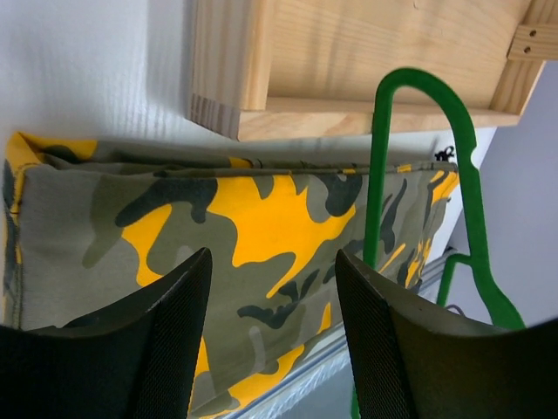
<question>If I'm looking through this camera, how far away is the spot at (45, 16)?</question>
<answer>0.141m</answer>
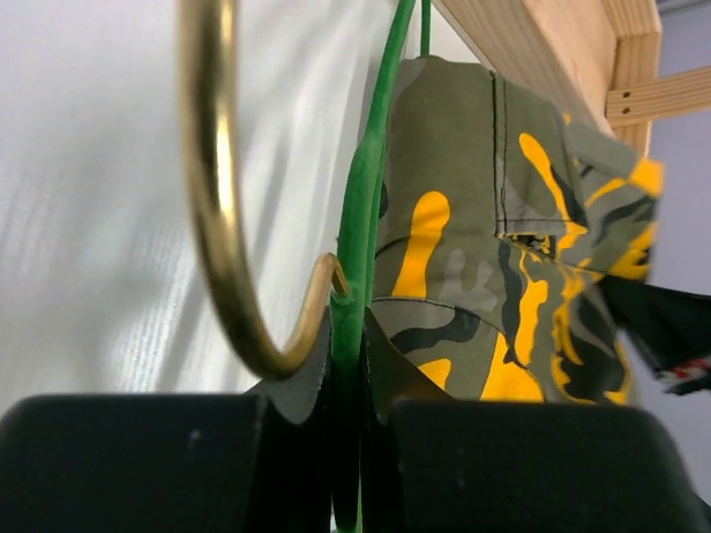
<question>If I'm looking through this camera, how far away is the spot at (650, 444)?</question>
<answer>0.032m</answer>
